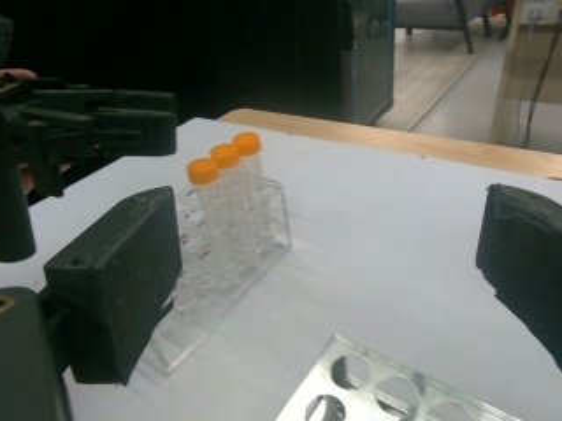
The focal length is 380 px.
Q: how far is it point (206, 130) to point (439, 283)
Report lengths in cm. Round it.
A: 45 centimeters
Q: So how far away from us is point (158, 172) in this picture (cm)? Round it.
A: 53 centimeters
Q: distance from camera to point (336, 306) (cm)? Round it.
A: 30 centimeters
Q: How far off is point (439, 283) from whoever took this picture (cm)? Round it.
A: 30 centimeters
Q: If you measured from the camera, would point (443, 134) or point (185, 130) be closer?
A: point (185, 130)
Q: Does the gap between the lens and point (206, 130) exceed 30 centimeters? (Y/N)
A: Y
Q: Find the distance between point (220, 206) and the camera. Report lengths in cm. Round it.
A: 29 centimeters
